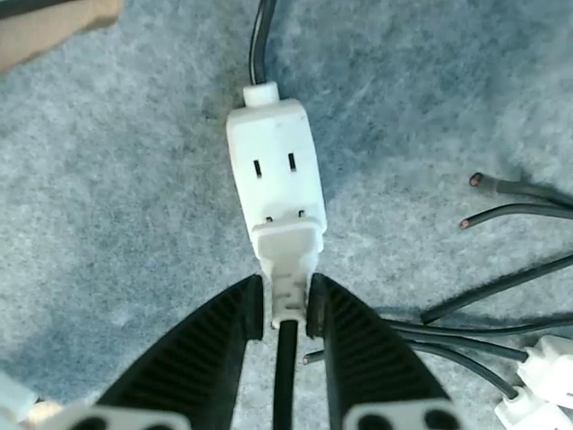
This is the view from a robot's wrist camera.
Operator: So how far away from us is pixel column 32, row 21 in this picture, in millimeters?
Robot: 130
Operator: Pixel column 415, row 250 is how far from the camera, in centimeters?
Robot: 18.4
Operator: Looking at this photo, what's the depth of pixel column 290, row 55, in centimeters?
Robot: 14.7
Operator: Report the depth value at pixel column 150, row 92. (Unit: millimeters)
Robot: 146
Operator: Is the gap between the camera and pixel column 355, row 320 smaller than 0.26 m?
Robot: Yep
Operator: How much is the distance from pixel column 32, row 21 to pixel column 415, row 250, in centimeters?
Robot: 16.9
